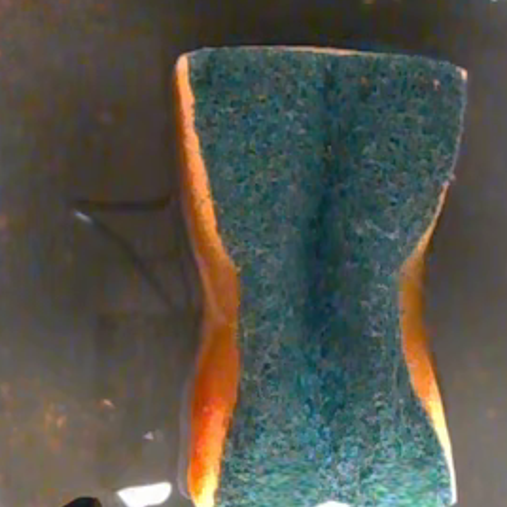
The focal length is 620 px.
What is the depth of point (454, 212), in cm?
13.8
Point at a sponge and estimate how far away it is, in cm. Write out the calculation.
Pixel: (322, 127)
Edge pixels: (320, 50), (320, 504)
Span in the image = 504 − 50 = 454 px
Real span ≈ 8.3 cm
Distance = focal length × real span / span in the image = 620 × 8.3 / 454 = 11.3 cm
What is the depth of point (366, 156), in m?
0.107
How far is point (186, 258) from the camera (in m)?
0.132
